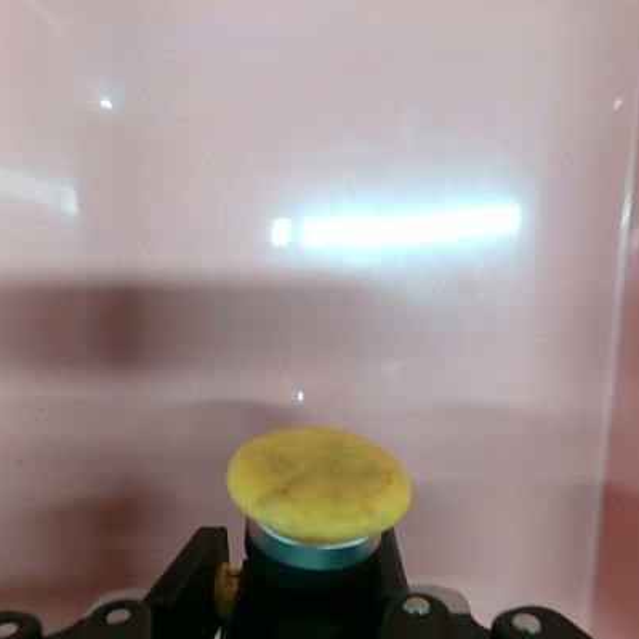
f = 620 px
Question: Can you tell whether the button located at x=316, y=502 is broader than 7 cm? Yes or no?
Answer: No.

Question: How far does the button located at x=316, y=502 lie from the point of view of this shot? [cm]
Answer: 12 cm.

